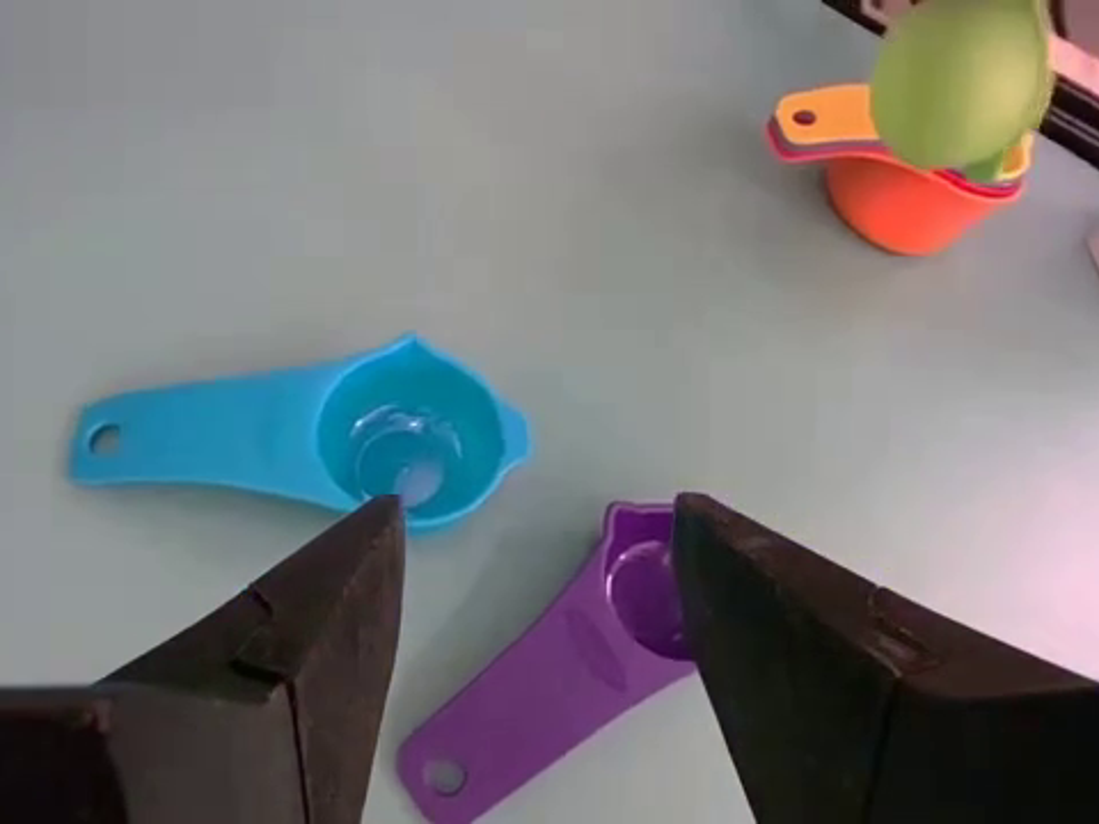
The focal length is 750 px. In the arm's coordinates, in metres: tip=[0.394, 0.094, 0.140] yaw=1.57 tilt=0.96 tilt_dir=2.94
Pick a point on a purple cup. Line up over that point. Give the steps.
Purple cup: pixel (557, 664)
Spot straight below the gripper: (395, 723)
Offset right in the picture ≈ 0.045 m
Offset up in the picture ≈ 0.016 m
Picture right, in the arm's axes = (cos(yaw), sin(yaw)) = (cos(1.57), sin(1.57)) = (0.001, 1.000)
Picture up, in the arm's axes = (-sin(yaw), cos(yaw)) = (-1.000, 0.001)
Move = offset right · picture right + offset up · picture up = 0.045 · (0.001, 1.000) + 0.016 · (-1.000, 0.001) = (-0.016, 0.045) m
Target = tip + move = (0.394, 0.094) + (-0.016, 0.045) = (0.378, 0.139) m
Distance to move = √((-0.016)² + 0.045²) = 0.048 m
Lined up before the move (within 0.02 m)? 0.048 ≥ 0.02, so no
